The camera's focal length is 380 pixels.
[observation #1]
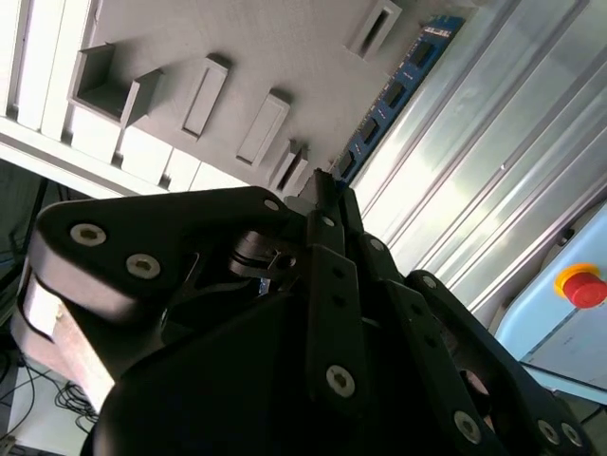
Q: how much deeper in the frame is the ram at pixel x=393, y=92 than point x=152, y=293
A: around 85 mm
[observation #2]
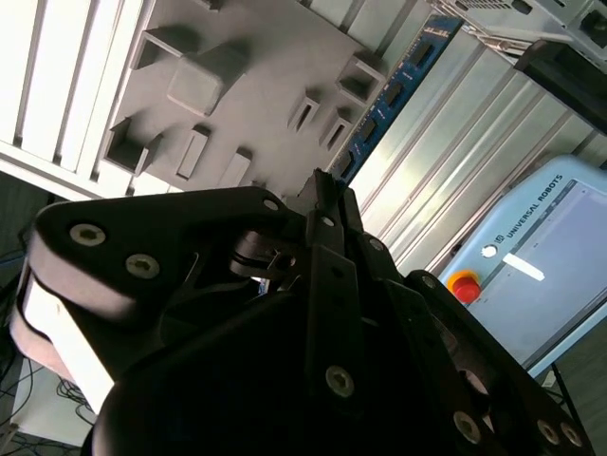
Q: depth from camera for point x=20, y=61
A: around 347 mm
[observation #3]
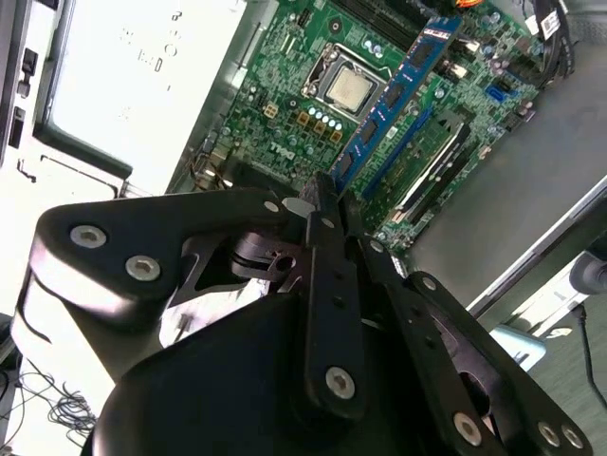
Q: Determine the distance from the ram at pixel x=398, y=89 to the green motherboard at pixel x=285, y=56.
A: around 210 mm
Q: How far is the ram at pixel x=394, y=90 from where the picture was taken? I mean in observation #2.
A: around 154 mm
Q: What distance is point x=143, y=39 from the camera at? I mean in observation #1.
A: around 248 mm
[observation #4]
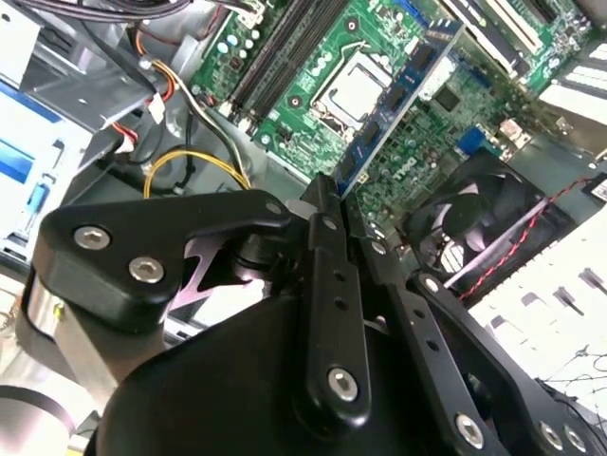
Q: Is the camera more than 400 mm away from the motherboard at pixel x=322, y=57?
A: no
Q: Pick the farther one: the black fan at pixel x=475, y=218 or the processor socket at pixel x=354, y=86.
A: the processor socket
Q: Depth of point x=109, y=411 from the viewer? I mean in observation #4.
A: around 54 mm
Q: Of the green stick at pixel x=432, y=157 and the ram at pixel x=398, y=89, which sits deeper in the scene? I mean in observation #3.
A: the green stick
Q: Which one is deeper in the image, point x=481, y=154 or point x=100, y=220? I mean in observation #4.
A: point x=481, y=154
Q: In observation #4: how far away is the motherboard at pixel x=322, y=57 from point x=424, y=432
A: around 295 mm
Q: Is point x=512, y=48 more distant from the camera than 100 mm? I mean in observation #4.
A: yes
